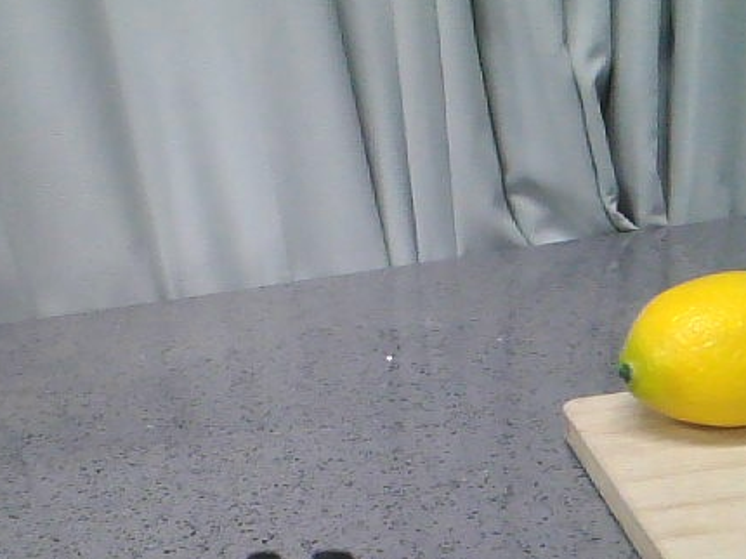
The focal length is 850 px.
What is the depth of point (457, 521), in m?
0.38
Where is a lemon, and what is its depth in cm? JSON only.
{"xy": [729, 348], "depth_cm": 34.1}
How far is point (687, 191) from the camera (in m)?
0.71
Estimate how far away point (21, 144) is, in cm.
69.0
